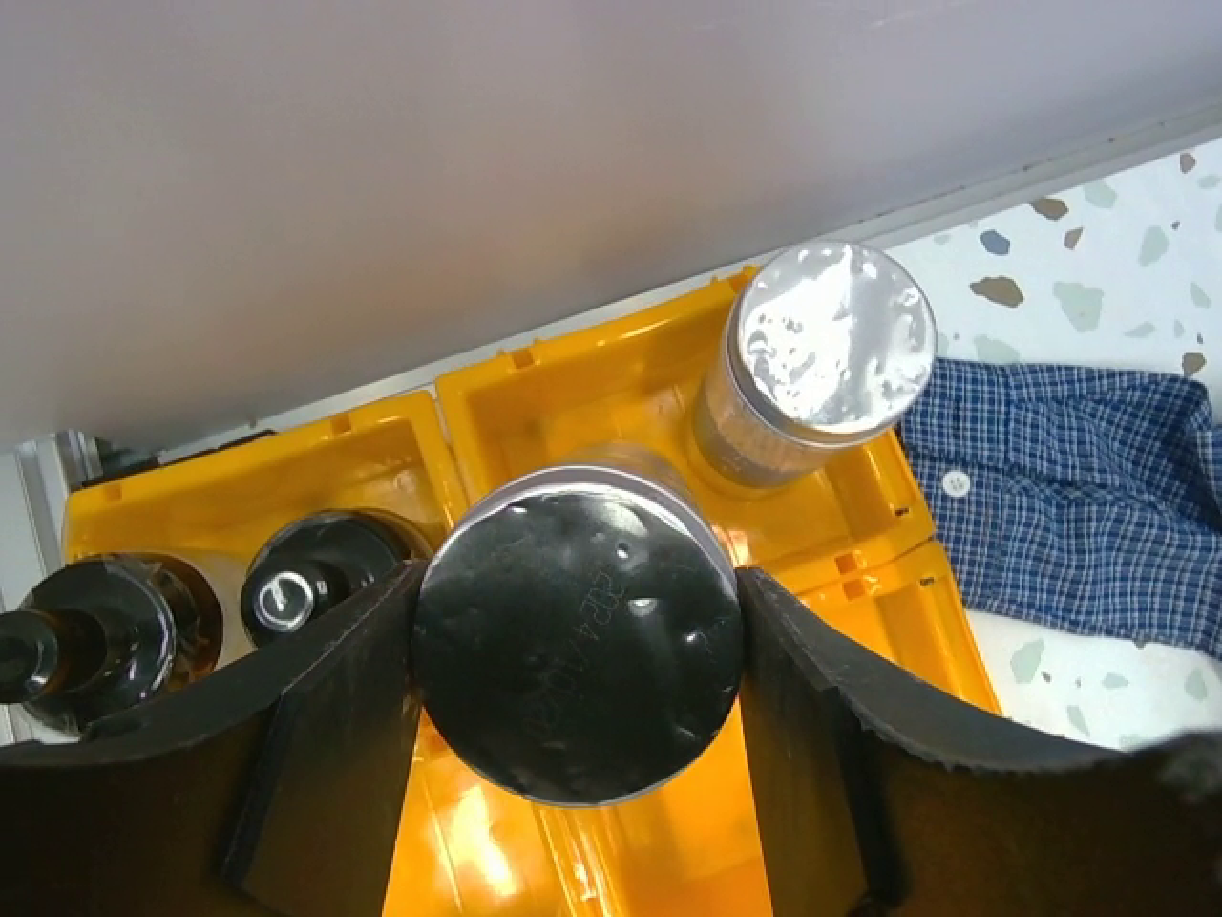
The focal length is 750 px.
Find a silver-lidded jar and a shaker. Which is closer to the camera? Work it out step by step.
Silver-lidded jar: pixel (829, 342), depth ≈ 20.5 cm
Shaker: pixel (579, 625), depth ≈ 12.2 cm
Comparison: 12.2 < 20.5
Closer: shaker
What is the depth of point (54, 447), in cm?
35.0
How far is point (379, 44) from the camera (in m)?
0.189
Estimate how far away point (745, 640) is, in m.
0.132
